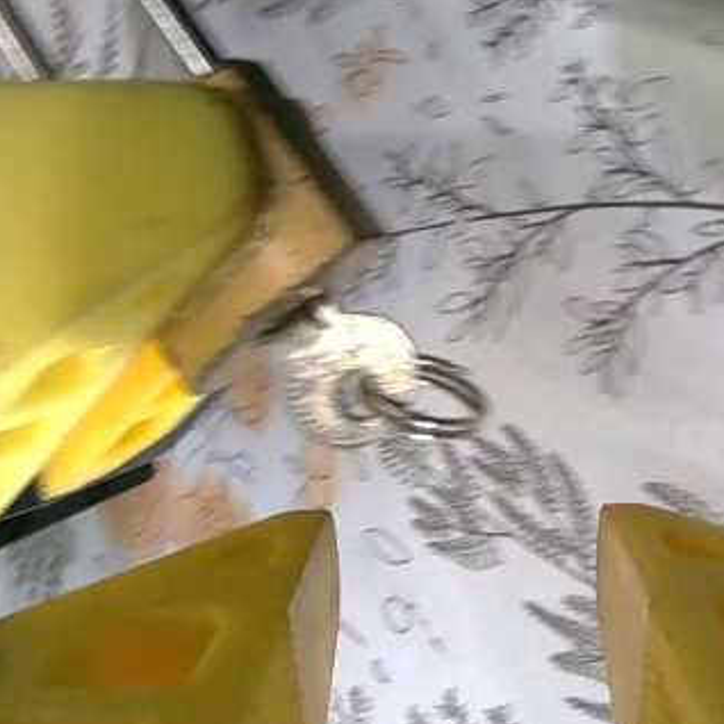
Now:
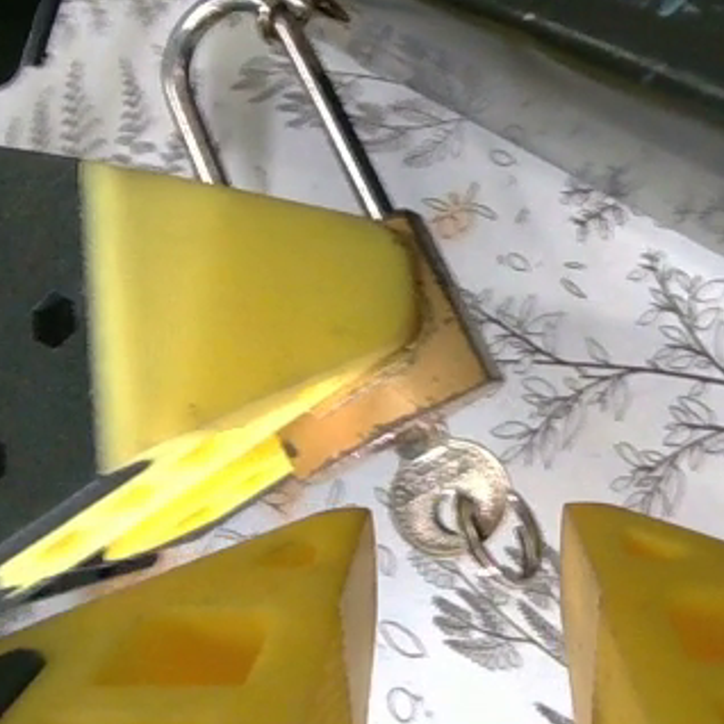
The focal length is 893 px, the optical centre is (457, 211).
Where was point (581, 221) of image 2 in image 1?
[492, 44]
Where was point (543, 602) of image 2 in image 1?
[513, 486]
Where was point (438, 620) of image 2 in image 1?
[416, 523]
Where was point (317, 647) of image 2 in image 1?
on the gripper
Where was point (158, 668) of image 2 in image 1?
on the gripper
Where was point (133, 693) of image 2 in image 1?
on the gripper
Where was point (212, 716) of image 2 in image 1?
on the gripper
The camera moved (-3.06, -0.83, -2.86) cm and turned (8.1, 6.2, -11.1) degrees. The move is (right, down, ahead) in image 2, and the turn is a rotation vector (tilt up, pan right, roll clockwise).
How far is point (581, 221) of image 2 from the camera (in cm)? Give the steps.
Match in image 1: (492, 44)
Lens distortion: small
Corrected for the turn = (492, 44) rotated by (-8.1, -6.2, 11.1) degrees = (415, 172)
Disparity in x = 415 - 581 = -166 px
Pixels from centre = 415 - 457 = -42 px
Depth = (focal length × move right - pixels from centre × move ahead) / disparity = (893 × (-3.06) - (-42) × (-2.86)) / (-166) = (-2732.58 - 120.12) / (-166) = -2852.7 / (-166) = 17.2 cm
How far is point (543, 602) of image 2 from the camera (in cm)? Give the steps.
Match in image 1: (513, 486)
Lens distortion: small
Corrected for the turn = (513, 486) rotated by (-8.1, -6.2, 11.1) degrees = (347, 628)
Disparity in x = 347 - 543 = -196 px
Pixels from centre = 347 - 457 = -110 px
Depth = (focal length × move right - pixels from centre × move ahead) / disparity = (893 × (-3.06) - (-110) × (-2.86)) / (-196) = (-2732.58 - 314.6) / (-196) = -3047.18 / (-196) = 15.5 cm
